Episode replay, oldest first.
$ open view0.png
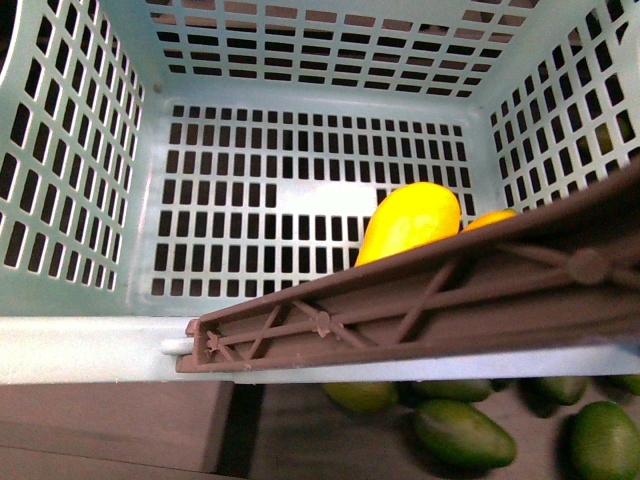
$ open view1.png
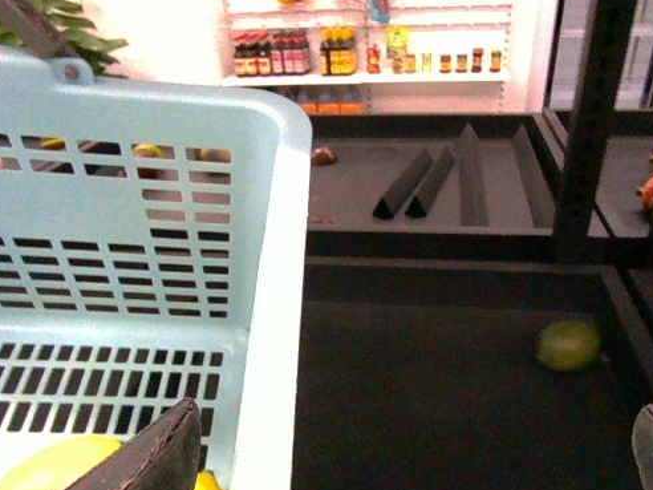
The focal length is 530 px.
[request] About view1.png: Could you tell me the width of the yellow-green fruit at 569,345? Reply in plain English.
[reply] I'd say 0.084 meters.
